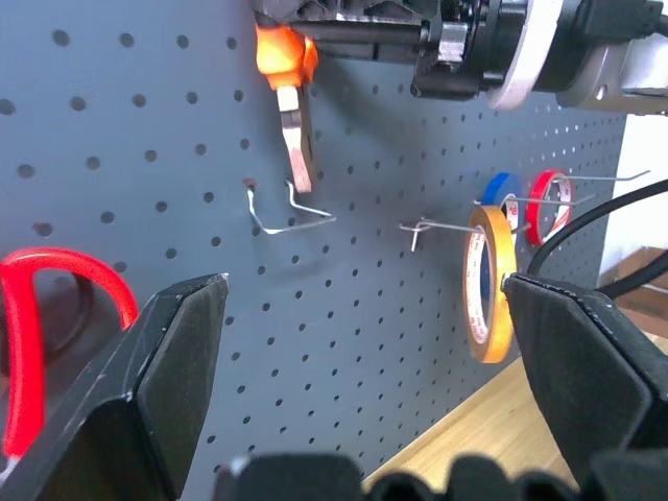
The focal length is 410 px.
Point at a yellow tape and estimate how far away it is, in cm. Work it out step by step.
Position in the image: (491, 334)
Endpoints: (490, 207), (490, 362)
Apparent size = 362 - 207 = 155 px
Real size ≈ 9.9 cm
Distance = focal length × real size / apparent size = 410 × 9.9 / 155 = 26.2 cm
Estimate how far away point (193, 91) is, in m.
0.202
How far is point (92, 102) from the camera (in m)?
0.177
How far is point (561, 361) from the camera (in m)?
0.082
